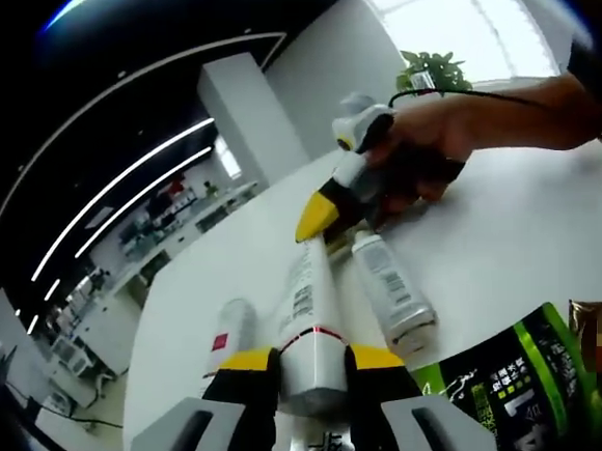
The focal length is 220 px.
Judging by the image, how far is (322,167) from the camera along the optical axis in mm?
799

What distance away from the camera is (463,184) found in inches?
8.55

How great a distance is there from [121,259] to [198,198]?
2.407 m

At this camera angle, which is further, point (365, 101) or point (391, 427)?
point (365, 101)

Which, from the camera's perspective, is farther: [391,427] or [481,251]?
[481,251]

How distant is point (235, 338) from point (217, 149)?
5451 mm

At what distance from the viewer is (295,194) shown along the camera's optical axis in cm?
59.1

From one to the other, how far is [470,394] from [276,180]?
2884mm

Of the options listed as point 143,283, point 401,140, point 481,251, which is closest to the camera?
point 481,251

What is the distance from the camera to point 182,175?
455.3 centimetres

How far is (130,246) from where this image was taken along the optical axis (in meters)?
3.960

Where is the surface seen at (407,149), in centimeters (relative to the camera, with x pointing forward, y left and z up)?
(18.9, -10.2, 7.7)

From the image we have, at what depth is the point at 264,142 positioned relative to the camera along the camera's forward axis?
2694 millimetres

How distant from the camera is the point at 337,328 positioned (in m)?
0.107

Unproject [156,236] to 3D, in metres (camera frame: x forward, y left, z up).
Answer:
(4.130, 3.225, -0.172)

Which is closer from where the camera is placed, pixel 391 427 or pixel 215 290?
pixel 391 427

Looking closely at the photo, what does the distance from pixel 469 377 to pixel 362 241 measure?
0.124 m

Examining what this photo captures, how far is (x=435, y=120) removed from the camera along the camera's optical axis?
161 millimetres

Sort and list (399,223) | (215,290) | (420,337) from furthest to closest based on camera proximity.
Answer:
(215,290) → (399,223) → (420,337)

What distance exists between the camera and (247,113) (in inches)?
99.98

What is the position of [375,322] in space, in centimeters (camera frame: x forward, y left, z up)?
(12.6, -4.8, -6.2)

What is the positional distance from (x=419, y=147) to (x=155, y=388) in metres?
0.379

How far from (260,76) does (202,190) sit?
3.089 m
